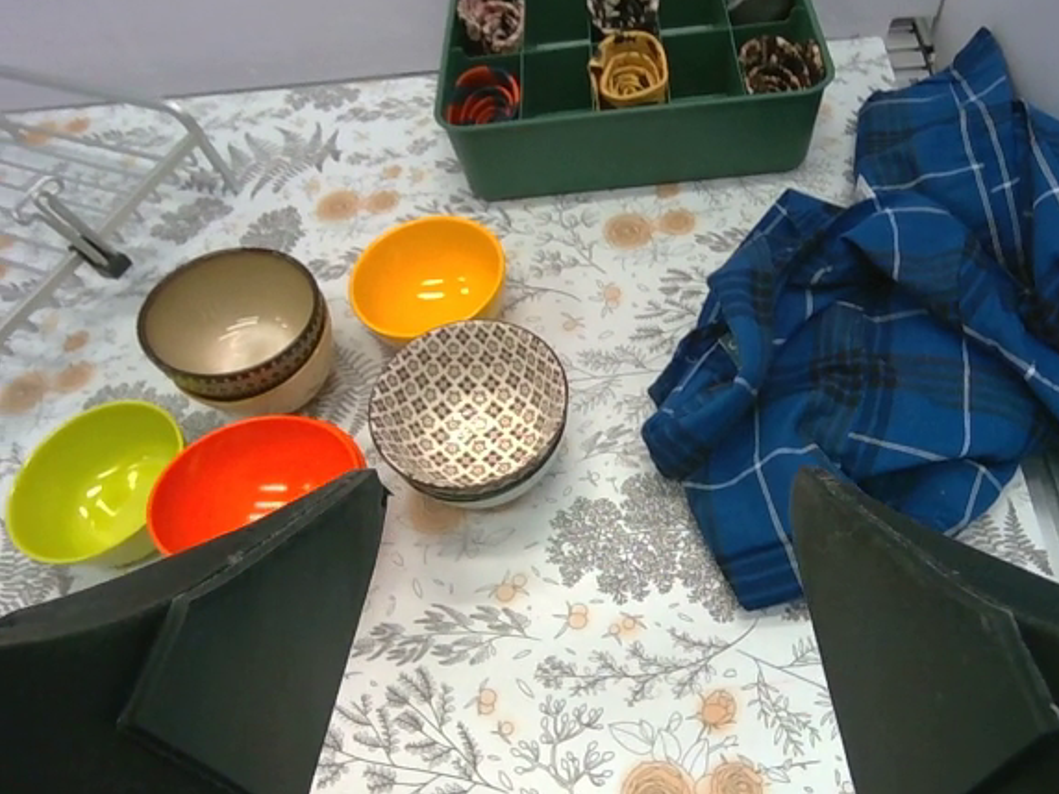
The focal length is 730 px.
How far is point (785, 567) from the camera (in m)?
0.404
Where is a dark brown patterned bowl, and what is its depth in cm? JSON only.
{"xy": [469, 402], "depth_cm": 47.7}
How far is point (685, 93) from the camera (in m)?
0.637
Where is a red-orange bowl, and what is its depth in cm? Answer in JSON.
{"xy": [254, 465], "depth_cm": 44.5}
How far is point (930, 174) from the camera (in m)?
0.505
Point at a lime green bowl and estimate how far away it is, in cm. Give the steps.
Position in the image: (82, 485)
Edge pixels: (71, 563), (114, 403)
Span in pixels = √((114 - 71)² + (563 - 403)²) = 166 px
Physical span ≈ 10.6 cm
Depth = focal length × physical span / span in pixels = 730 × 10.6 / 166 = 46.6 cm
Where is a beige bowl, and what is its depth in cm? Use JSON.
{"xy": [234, 319], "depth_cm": 50.9}
